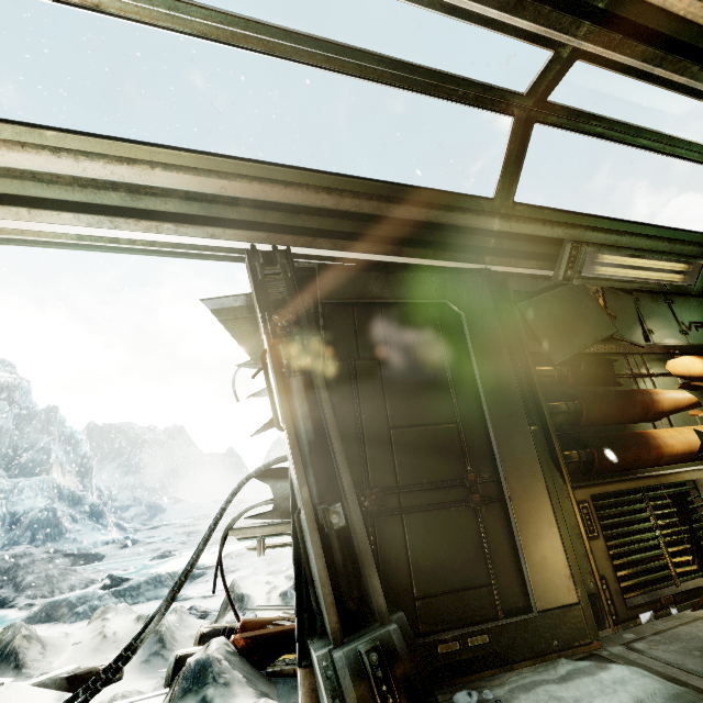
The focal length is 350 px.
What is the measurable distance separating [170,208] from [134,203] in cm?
21

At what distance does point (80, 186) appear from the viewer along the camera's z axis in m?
2.14

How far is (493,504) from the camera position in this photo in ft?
7.63

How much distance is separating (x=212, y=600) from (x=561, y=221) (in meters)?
10.5

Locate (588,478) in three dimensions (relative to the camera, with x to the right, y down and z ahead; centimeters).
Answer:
(197, 105, 292)

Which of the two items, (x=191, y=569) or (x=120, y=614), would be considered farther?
(x=120, y=614)

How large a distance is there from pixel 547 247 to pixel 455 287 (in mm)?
1090

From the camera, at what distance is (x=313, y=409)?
82.1 inches

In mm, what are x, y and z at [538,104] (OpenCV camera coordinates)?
(1427, -1879, 2678)

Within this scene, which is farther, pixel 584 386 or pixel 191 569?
pixel 584 386

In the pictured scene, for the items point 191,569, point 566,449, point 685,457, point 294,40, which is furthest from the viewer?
point 685,457

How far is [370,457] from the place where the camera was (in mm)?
2283

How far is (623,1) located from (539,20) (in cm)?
49

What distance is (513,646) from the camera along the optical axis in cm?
202

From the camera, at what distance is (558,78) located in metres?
2.51

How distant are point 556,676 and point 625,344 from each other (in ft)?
9.17

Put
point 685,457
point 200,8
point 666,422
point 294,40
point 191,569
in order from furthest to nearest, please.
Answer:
point 666,422 > point 685,457 > point 191,569 > point 294,40 > point 200,8

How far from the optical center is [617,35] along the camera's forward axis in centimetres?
229

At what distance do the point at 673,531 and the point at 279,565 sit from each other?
1096cm

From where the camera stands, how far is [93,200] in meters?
2.18

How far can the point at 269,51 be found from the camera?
2131mm

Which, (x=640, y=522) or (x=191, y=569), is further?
(x=640, y=522)

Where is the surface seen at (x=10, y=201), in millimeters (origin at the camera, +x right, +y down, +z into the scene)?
(-2015, -886, 2076)
